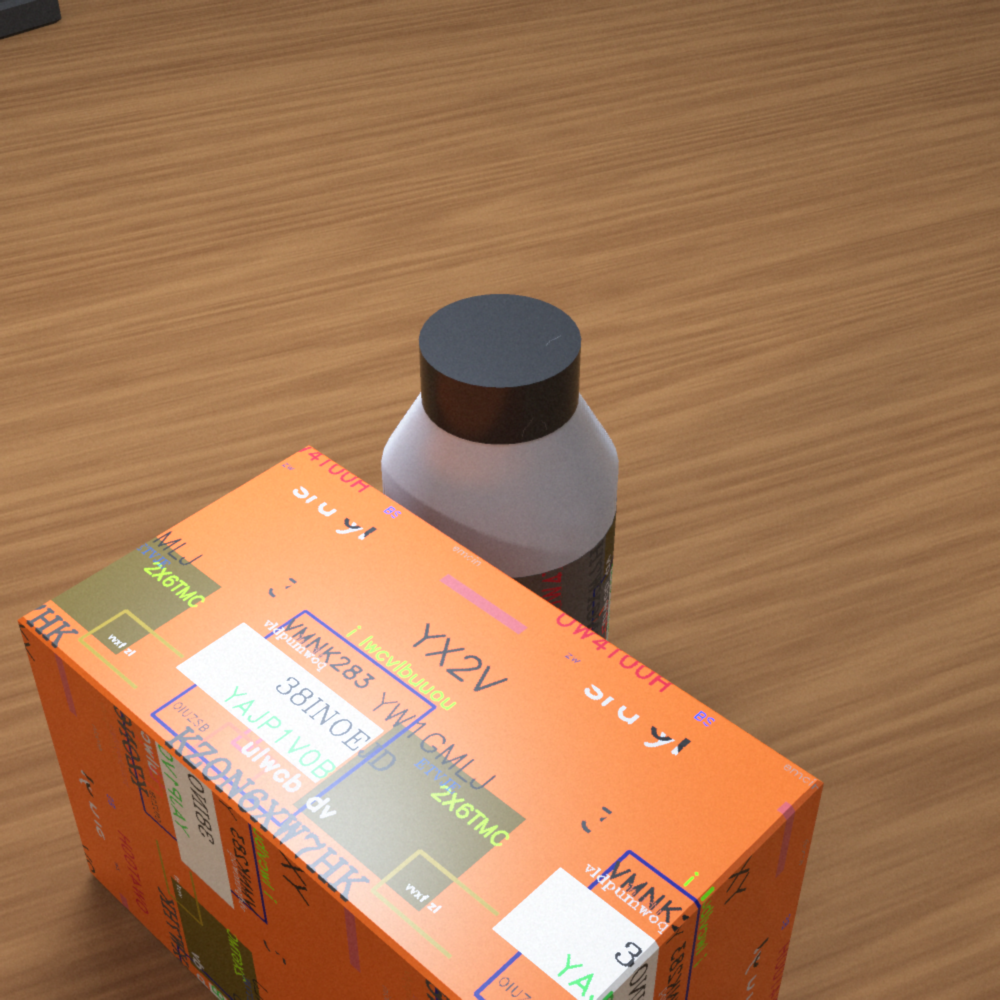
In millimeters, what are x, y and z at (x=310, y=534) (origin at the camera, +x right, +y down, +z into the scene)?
(-34, 6, 277)

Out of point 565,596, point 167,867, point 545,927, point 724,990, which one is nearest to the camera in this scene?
point 545,927

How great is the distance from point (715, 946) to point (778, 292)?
275mm

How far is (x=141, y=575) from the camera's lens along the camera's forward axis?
0.883 feet

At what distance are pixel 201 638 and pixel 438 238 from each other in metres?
0.260

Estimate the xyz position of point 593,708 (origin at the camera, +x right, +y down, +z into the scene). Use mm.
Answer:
(15, 33, 246)

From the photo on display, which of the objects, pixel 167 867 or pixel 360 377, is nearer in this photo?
pixel 167 867

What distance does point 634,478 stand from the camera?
40.3cm

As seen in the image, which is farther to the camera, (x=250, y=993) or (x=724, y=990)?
(x=250, y=993)

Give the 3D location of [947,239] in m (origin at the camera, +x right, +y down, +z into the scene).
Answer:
(0.143, -0.083, 0.492)

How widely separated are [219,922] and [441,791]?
5.7cm

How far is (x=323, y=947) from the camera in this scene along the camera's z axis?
0.233 m

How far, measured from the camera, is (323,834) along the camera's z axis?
0.746 feet

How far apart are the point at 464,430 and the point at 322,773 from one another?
0.074 metres

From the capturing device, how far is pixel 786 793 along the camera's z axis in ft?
0.765

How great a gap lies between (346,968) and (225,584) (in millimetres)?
71

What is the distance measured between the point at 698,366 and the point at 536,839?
236mm

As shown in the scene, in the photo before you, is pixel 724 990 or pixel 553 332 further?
pixel 553 332

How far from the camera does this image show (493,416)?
0.278 m

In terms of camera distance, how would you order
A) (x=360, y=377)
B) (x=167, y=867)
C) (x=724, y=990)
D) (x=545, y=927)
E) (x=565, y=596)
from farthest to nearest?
(x=360, y=377), (x=565, y=596), (x=167, y=867), (x=724, y=990), (x=545, y=927)

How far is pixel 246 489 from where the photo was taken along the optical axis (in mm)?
287

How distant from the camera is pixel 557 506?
0.288 metres

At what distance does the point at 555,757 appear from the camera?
23.8cm
